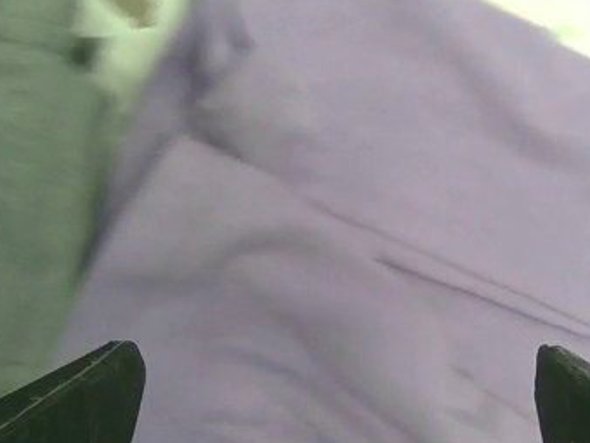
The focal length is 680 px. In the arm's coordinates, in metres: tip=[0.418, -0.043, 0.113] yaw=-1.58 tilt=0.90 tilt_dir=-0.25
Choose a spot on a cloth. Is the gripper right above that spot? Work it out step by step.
Cloth: pixel (380, 193)
Going straight down, the gripper lands at: (272, 321)
Offset right in the image ~ 0.039 m
Offset up in the image ~ 0.045 m
Image right, in the arm's axes = (cos(yaw), sin(yaw)) = (cos(-1.58), sin(-1.58)) = (-0.009, -1.000)
Image up, in the arm's axes = (-sin(yaw), cos(yaw)) = (1.000, -0.009)
Move = offset right * image right + offset up * image up = 0.039 * (-0.009, -1.000) + 0.045 * (1.000, -0.009) = (0.045, -0.039) m
New position = tip + move = (0.418, -0.043) + (0.045, -0.039) = (0.463, -0.082) m
Length of the move = sqrt(0.045**2 + (-0.039)**2) = 0.060 m
Lined up (within 0.02 m)? 0.060 >= 0.02, so no
